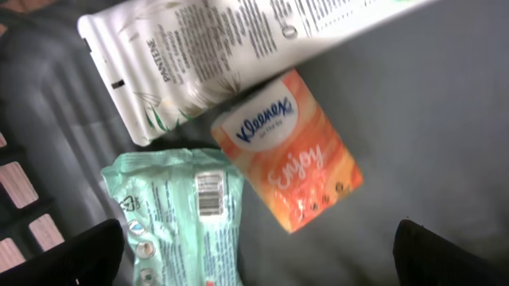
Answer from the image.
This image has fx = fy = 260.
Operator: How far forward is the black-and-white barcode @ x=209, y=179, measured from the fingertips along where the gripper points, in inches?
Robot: 2.1 in
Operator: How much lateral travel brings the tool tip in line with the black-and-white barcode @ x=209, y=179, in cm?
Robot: left by 2.5 cm
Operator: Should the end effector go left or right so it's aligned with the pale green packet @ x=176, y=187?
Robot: left
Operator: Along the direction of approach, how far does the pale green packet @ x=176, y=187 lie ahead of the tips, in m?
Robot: 0.049 m
